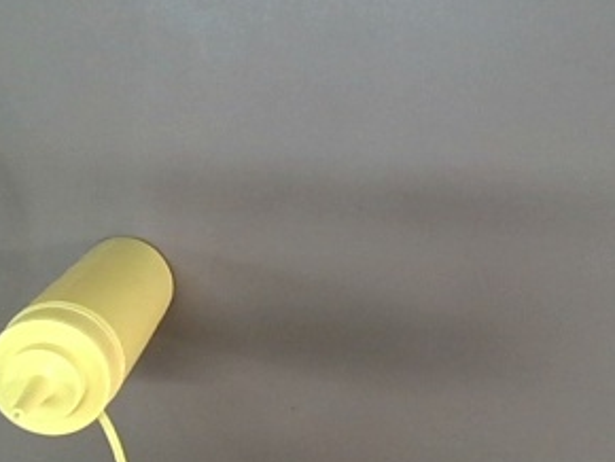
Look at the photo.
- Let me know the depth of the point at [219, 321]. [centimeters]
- 55.9 cm or so.
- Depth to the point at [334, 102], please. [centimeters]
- It's 52.3 cm away.
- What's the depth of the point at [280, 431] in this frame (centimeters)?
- It's roughly 57.6 cm from the lens.
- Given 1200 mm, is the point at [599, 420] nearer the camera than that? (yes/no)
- Yes
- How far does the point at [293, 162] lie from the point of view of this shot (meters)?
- Around 0.533 m.
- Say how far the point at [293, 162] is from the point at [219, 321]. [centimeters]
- Approximately 12.0 cm.
